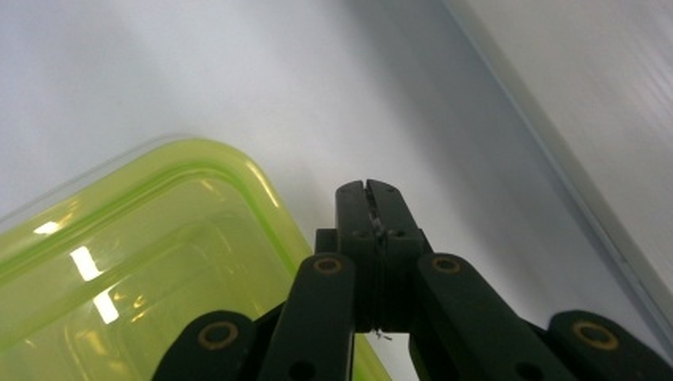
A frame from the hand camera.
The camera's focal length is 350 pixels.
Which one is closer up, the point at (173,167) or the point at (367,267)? the point at (367,267)
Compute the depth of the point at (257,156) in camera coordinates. about 14.7 cm
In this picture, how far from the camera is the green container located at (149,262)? about 13.0 cm
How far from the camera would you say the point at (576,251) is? about 14.7 cm
